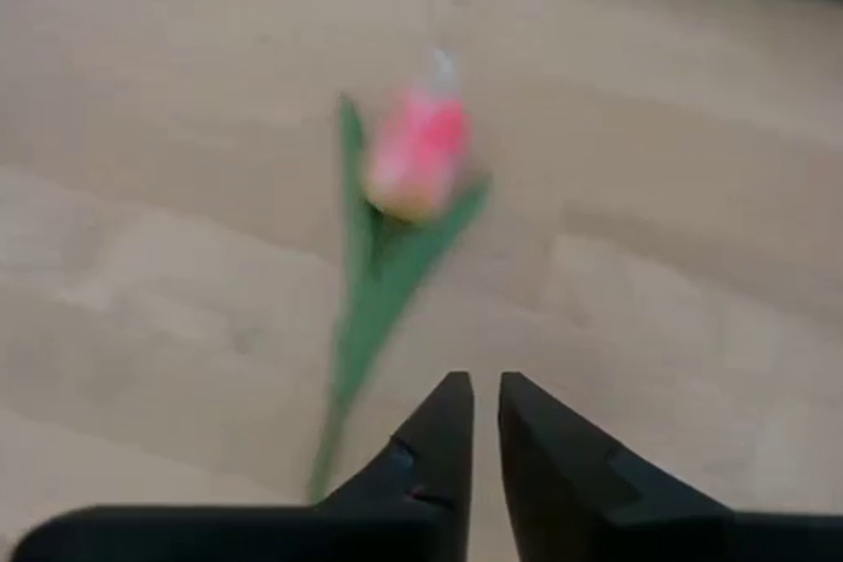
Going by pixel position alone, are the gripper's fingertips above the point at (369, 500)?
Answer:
yes
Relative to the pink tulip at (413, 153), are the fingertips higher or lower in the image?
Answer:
lower
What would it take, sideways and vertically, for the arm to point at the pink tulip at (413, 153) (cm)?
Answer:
1.8 centimetres to the left and 3.7 centimetres up
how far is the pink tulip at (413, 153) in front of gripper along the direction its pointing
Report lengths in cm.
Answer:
about 9.1 centimetres
